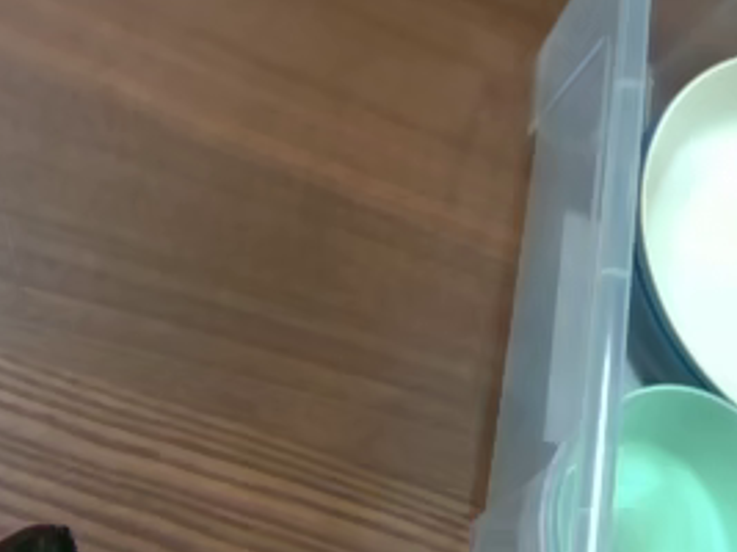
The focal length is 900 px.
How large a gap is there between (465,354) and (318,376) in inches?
2.73

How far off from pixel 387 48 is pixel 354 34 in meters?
0.018

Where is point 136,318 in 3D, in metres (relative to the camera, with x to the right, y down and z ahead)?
(-0.091, 0.017, 0.381)

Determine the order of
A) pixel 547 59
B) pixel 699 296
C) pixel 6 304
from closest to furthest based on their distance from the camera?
pixel 6 304, pixel 699 296, pixel 547 59

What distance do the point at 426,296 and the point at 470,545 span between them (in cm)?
11.3

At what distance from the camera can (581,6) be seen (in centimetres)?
42.1

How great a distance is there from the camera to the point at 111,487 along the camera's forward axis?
0.356 m

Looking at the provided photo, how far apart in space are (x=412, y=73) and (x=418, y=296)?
125 mm

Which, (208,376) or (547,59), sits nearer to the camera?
(208,376)

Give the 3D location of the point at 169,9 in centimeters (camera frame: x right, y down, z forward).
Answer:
(-9.2, -12.6, 44.0)

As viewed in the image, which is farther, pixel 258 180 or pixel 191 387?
pixel 258 180

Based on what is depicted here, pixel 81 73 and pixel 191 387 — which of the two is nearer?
pixel 191 387

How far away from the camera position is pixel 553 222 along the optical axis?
0.395 m

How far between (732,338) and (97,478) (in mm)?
298

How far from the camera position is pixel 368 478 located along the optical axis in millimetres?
383

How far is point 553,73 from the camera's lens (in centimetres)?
45.7

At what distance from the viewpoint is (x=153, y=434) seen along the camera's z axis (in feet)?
1.201

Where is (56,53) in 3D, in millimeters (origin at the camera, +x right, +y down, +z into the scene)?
(-133, -97, 415)

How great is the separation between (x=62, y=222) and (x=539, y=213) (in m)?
0.207

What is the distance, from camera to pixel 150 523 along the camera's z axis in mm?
354

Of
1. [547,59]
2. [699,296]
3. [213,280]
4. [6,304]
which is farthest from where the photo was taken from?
[547,59]

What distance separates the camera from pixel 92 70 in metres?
0.417

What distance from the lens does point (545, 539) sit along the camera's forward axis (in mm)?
293
